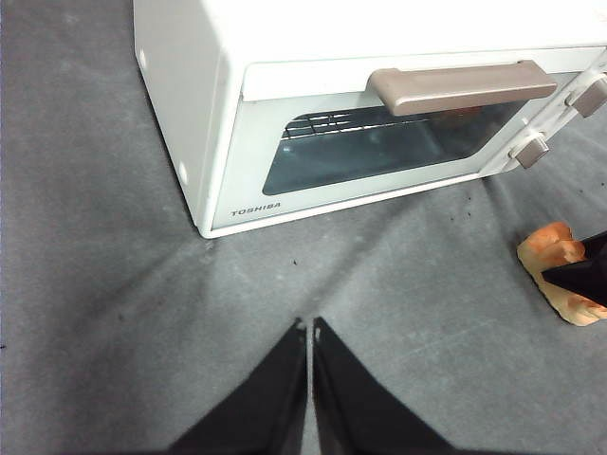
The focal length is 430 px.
Estimate the distance from the fingertips to the handle at pixel (431, 90). Use a full sentence. The straight-line distance between the gripper tips and the handle at pixel (431, 90) is 16.4 centimetres.
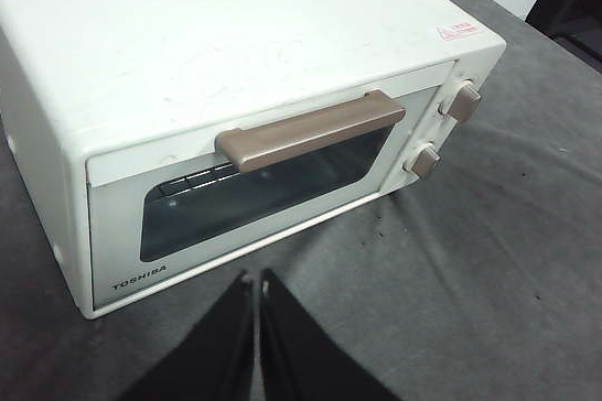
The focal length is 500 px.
Estimate the distance from the fingertips to the handle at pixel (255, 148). Use a full sentence. The straight-line distance between the gripper tips and the handle is 15.8 centimetres.
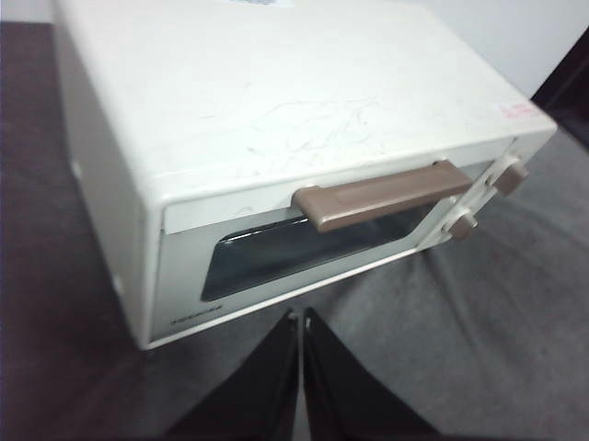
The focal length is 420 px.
Estimate the distance from the fingertips to the handle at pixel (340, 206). Use a full sentence. The straight-line distance between the gripper tips and the handle is 11.5 centimetres.
